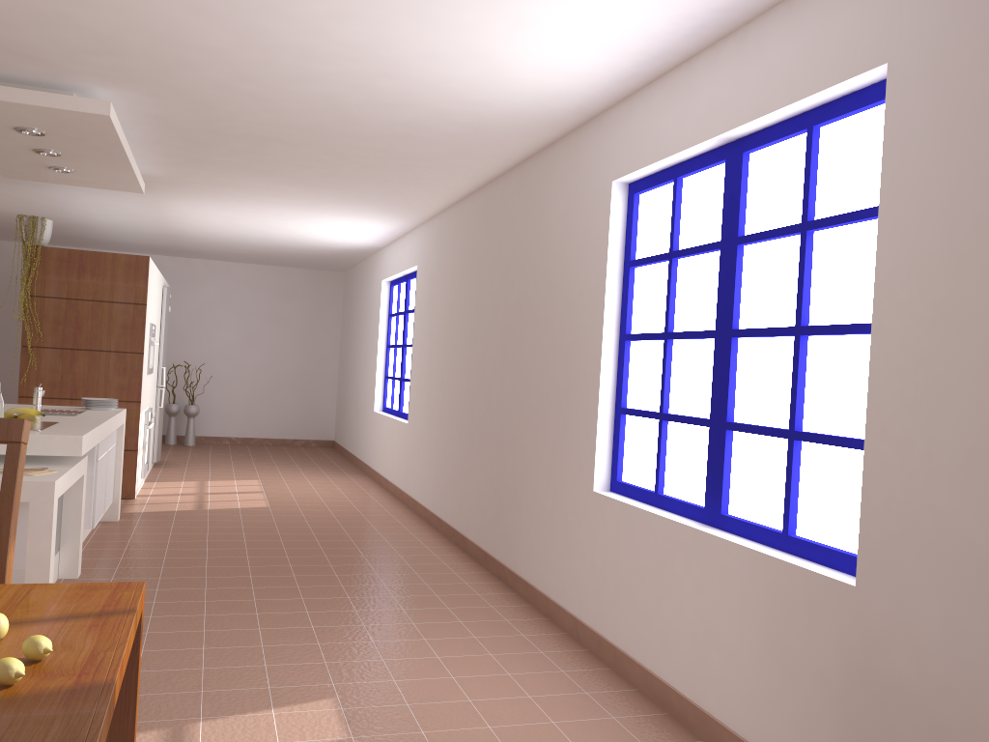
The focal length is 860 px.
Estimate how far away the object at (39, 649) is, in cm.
135.0
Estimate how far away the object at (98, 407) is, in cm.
597.9
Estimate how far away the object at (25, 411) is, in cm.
482.4
